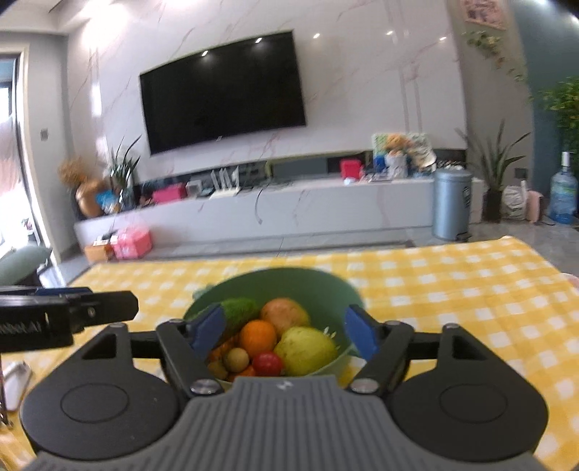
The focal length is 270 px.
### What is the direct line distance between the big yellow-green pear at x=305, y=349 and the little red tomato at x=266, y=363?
distance from the big yellow-green pear at x=305, y=349 to the little red tomato at x=266, y=363 is roughly 0.04 m

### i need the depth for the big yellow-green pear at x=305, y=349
Measured from the camera, the big yellow-green pear at x=305, y=349 is 0.24 m away.

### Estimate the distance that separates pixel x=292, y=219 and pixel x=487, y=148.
The straight-line distance between pixel x=292, y=219 and pixel x=487, y=148 is 1.62 m.

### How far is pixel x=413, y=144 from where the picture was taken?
Pixel x=413, y=144 sits 1.62 m from the camera.

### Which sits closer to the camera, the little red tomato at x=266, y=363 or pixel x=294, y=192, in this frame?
Of the little red tomato at x=266, y=363 and pixel x=294, y=192, the lower depth value goes to the little red tomato at x=266, y=363.

